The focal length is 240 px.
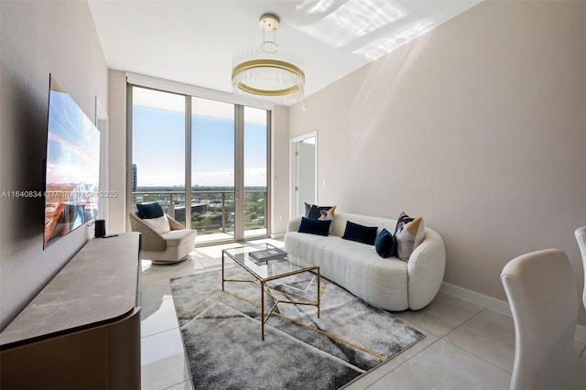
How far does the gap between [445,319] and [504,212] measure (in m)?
1.15

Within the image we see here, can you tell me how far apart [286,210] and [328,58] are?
321 cm

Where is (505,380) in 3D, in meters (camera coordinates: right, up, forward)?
(1.30, -1.14, 1.50)

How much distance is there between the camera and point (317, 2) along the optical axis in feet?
8.09

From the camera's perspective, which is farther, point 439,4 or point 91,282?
point 439,4

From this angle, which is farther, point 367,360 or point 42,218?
point 367,360

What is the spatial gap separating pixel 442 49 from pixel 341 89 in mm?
1648

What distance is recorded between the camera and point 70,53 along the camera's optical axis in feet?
6.50

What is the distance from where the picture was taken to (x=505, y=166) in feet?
7.57

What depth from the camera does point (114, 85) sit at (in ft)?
12.7

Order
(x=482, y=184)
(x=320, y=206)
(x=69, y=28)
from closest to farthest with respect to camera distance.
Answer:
(x=69, y=28) < (x=482, y=184) < (x=320, y=206)

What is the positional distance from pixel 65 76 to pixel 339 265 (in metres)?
2.98

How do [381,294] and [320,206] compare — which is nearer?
[381,294]

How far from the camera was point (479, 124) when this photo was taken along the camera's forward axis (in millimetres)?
2484

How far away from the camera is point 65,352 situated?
0.89m

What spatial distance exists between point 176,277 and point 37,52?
2.50m

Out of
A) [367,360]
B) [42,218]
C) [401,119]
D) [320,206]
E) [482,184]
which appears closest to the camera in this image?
[42,218]

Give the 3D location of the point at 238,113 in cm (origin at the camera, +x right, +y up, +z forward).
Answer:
(-113, 169, 509)

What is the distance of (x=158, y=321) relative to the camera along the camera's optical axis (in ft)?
6.88

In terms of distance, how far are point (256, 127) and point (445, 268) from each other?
14.2 ft

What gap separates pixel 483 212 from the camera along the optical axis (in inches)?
96.8

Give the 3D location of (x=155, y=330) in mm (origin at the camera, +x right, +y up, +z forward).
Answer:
(-1110, -1095, 1966)

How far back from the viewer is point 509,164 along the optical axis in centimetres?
229
